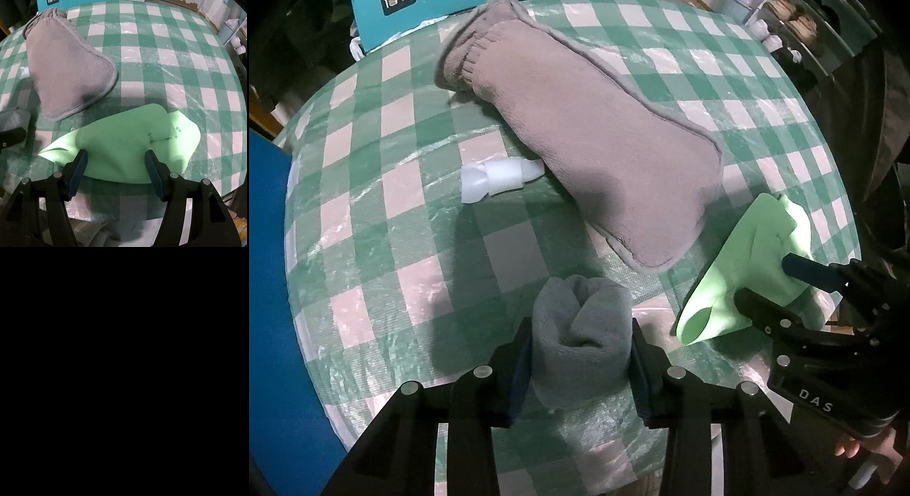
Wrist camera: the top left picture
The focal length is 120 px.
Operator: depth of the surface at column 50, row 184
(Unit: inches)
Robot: about 2 inches
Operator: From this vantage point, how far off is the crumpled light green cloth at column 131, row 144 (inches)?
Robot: about 5 inches
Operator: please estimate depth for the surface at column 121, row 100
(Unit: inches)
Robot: about 6 inches
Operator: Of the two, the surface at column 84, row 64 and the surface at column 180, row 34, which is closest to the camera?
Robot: the surface at column 84, row 64
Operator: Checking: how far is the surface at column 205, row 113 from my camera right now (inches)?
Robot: about 5 inches
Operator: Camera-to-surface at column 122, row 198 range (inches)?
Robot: about 4 inches
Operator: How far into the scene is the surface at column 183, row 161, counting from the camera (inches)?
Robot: about 5 inches
